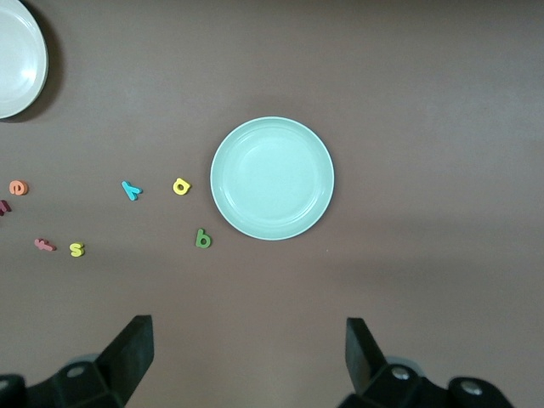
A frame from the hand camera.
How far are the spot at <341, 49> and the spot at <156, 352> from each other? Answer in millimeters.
626 mm

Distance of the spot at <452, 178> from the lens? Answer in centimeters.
54.4 cm

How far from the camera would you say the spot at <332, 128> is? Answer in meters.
0.537 m

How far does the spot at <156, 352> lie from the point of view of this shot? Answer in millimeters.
618 mm

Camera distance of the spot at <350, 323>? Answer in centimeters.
14.4 cm

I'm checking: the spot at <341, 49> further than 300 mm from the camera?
yes

